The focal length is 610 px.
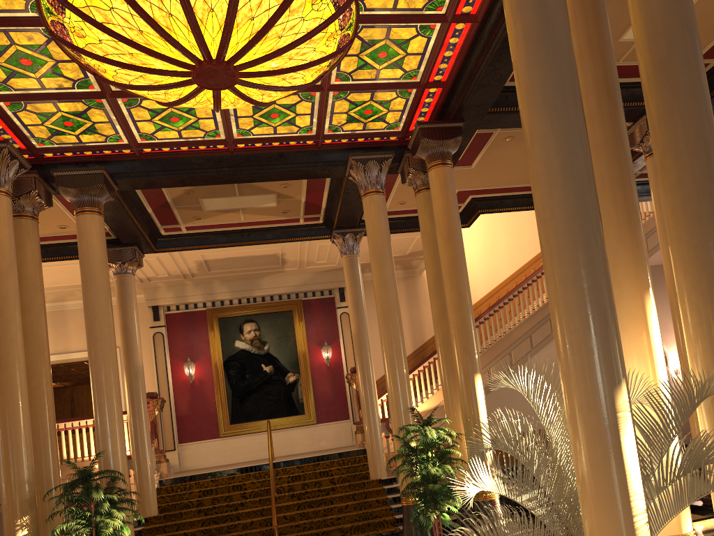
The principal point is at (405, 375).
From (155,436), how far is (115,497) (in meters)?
5.47

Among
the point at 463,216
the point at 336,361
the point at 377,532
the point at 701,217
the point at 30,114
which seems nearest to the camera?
the point at 701,217

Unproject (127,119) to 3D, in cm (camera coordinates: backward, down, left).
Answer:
(-758, -320, 351)

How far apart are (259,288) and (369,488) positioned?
283 inches

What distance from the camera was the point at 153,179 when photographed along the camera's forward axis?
8.65 m

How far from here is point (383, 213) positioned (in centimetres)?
896

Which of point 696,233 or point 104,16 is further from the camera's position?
point 104,16

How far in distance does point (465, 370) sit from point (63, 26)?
18.6 feet

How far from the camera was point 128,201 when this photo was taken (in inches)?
381

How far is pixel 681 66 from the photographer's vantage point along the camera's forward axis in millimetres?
3501

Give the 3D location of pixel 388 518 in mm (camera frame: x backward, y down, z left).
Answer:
(-10484, 2467, 254)

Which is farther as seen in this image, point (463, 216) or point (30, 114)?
point (463, 216)

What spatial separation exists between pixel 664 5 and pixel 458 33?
3826 mm

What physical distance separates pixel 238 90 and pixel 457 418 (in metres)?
5.08

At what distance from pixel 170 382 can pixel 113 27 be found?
11.4 meters

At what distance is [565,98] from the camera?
332 centimetres

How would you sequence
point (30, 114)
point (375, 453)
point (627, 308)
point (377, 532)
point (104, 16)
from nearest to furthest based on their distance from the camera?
point (627, 308)
point (104, 16)
point (30, 114)
point (377, 532)
point (375, 453)

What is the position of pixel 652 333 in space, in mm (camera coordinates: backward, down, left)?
(-4214, -293, -1722)

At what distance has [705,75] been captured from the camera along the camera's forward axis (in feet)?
11.6

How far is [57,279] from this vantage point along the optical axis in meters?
13.8

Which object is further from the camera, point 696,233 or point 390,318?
point 390,318

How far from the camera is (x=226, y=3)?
5.24 meters

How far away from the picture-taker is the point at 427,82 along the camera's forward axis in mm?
7699
